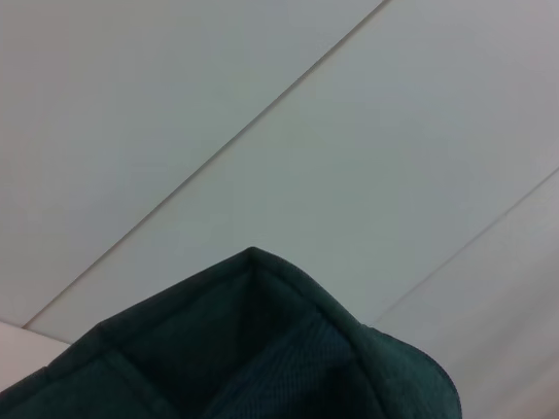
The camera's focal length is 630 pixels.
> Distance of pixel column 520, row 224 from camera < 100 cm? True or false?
true
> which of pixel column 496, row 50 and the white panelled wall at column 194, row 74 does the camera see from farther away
pixel column 496, row 50
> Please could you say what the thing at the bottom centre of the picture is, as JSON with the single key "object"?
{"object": "dark green fabric item, possibly a bag or garment"}
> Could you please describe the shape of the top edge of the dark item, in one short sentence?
Its top edge rises to a blunt, rounded peak and slopes down on both sides.
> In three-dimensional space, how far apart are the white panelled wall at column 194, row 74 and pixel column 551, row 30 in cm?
31.4 cm
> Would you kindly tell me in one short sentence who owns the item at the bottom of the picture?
I'm sorry, but I can't tell from the photo who owns it.
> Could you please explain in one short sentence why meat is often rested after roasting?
Resting lets the juices settle back through the meat, so less is lost when it is carved.
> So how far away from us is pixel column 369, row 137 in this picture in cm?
49.0 cm
